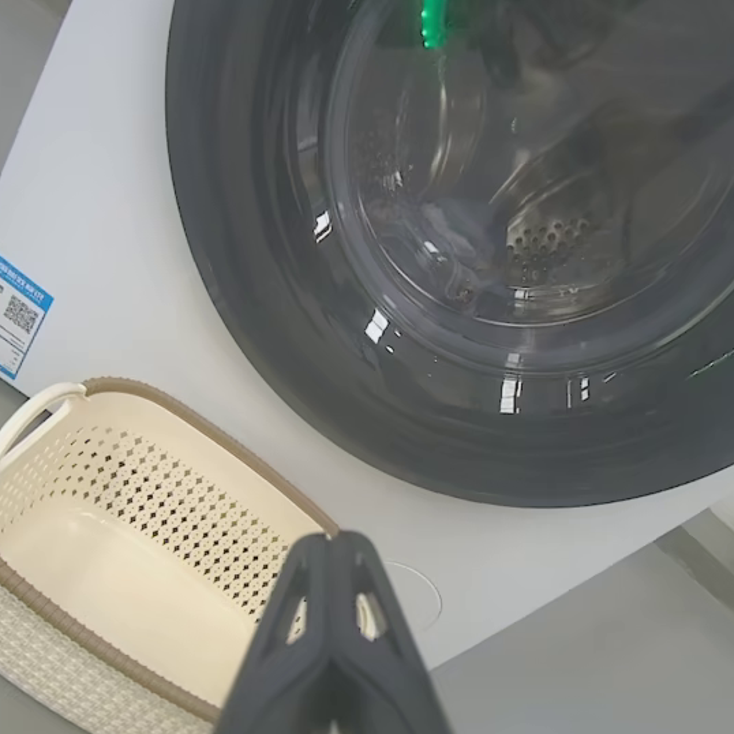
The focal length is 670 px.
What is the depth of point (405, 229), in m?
0.464
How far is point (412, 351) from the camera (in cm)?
46.6
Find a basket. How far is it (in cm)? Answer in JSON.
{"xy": [135, 524], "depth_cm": 56.7}
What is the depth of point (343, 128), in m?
0.422
